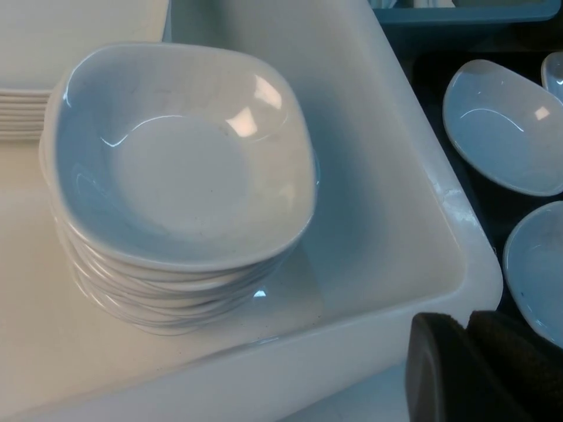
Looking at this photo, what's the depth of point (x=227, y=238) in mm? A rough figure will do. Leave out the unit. 245
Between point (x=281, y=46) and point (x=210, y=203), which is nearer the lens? point (x=210, y=203)
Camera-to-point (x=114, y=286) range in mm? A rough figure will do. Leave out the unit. 237
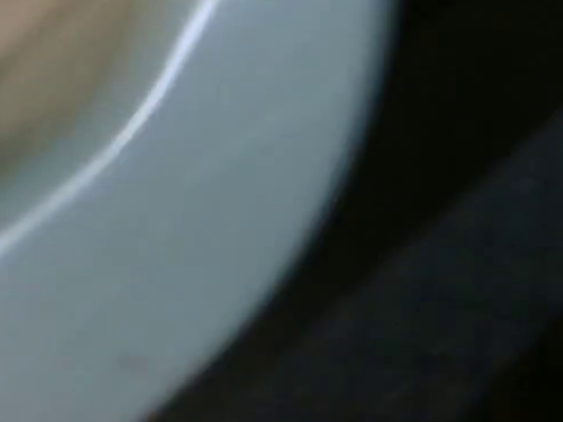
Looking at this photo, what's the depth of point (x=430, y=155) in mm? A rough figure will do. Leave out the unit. 164
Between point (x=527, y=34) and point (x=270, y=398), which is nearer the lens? point (x=270, y=398)
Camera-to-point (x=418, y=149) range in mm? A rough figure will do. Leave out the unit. 164
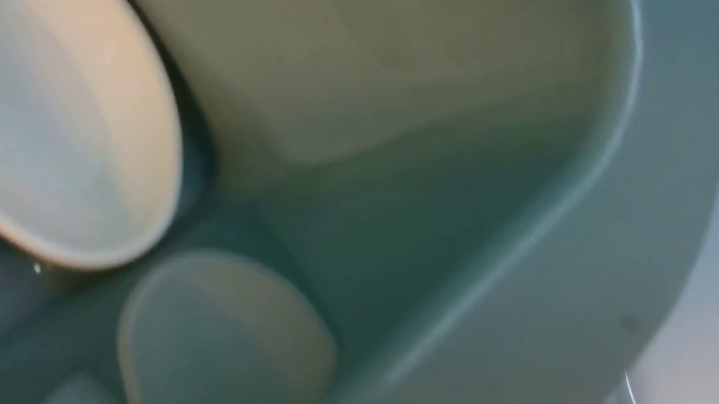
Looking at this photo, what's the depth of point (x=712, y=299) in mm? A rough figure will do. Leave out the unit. 171
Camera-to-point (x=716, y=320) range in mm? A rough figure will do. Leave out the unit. 169
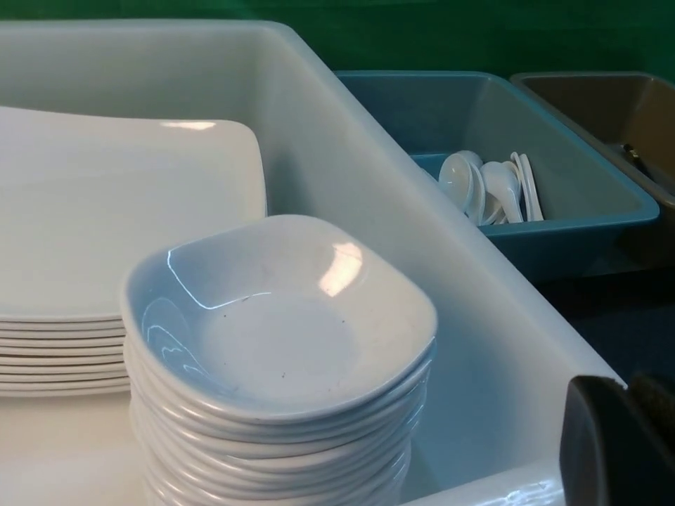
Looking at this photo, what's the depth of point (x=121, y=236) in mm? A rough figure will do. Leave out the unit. 447
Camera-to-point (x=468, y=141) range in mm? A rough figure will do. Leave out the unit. 738
